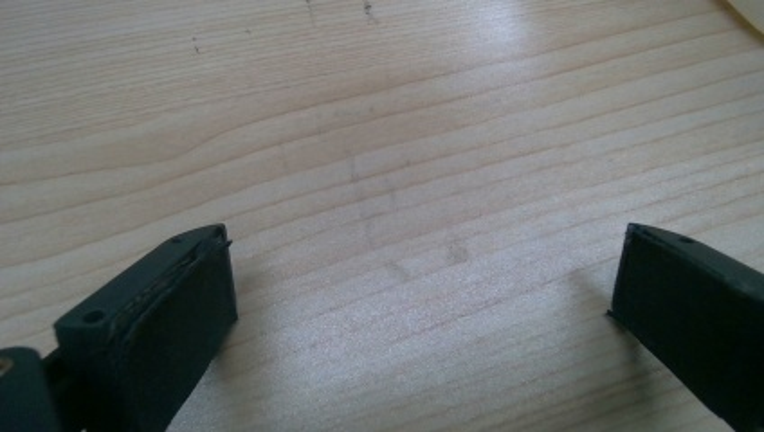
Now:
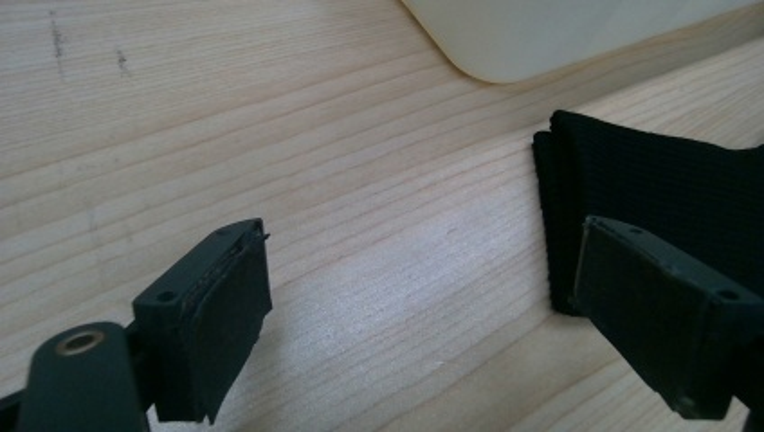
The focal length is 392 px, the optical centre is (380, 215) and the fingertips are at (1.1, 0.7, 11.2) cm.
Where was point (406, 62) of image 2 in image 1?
[686, 25]
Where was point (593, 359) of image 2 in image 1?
out of view
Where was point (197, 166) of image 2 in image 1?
[456, 124]
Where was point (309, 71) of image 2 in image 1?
[568, 29]
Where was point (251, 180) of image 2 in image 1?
[517, 147]
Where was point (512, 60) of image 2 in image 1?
out of view
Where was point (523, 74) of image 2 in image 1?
out of view
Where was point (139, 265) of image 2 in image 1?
[405, 226]
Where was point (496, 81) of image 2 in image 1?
out of view
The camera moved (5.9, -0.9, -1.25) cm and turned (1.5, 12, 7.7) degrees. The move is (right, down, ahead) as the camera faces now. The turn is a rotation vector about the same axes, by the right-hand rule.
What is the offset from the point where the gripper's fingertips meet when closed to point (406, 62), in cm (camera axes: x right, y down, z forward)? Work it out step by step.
Match in image 1: (686, 25)
Lens distortion: small
Without the rotation = (686, 25) rotated by (-1.5, -12, -7.7) degrees = (546, 30)
Parallax in x = 546 - 406 = 140 px
Pixels from centre = 546 - 380 = 166 px
Depth = (focal length * move right - pixels from centre * move ahead) / parallax = (392 * 5.9 - 166 * (-1.25)) / 140 = (2312.8 - (-207.5)) / 140 = 2520.3 / 140 = 18.0 cm
Right of the camera = (x - centre x) * depth / focal length = (406 - 380) * 18.0 / 392 = 1.2 cm
Down from the camera = (y - centre y) * depth / focal length = (62 - 215) * 18.0 / 392 = -7.0 cm
Offset = (right, down, depth) - fingertips = (1.2, -7.0, 18.0) - (1.1, 0.7, 11.2) = (0.1, -7.7, 6.8) cm
Would closing now pinch that exact spot? no
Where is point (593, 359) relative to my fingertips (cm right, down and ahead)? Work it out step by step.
Match in image 1: out of view, so can't triangulate
Depth ≈ 11.9 cm
Right of the camera = (x - centre x) * depth / focal length = (593 - 380) * 11.9 / 392 = 6.5 cm
Down from the camera = (y - centre y) * depth / focal length = (359 - 215) * 11.9 / 392 = 4.4 cm
Offset = (right, down, depth) - fingertips = (6.5, 4.4, 11.9) - (1.1, 0.7, 11.2) = (5.4, 3.7, 0.7) cm
Would closing now pinch that exact spot? no
